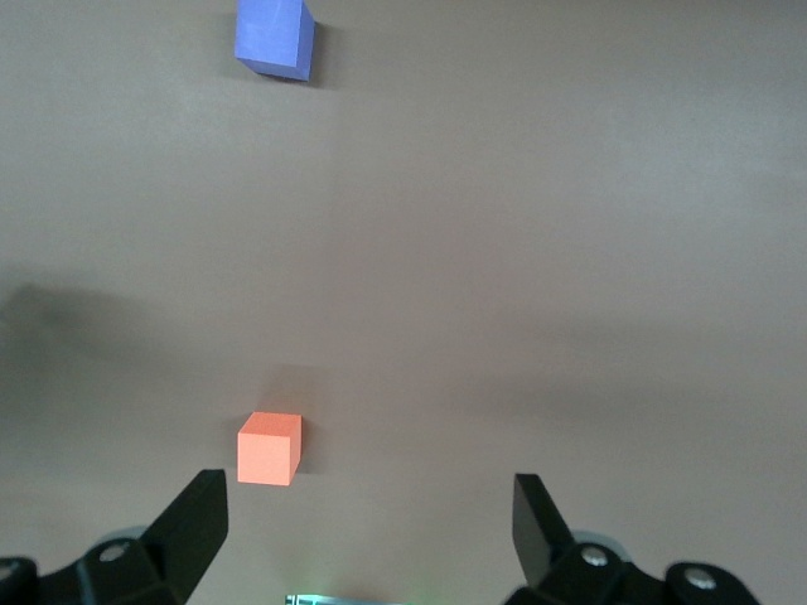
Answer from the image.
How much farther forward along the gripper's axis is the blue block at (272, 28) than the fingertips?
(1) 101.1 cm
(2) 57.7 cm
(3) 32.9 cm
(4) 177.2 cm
3
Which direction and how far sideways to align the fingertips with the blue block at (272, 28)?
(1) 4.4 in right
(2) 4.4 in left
2
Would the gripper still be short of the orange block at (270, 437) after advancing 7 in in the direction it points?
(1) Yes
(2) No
1
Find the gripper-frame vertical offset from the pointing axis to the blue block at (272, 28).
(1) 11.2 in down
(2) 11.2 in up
2
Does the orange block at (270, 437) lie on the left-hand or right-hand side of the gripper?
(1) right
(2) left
2
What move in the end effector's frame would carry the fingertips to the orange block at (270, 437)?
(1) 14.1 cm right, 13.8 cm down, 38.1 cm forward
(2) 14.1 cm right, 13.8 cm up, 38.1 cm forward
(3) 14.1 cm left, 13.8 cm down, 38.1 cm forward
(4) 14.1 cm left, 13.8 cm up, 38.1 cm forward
3
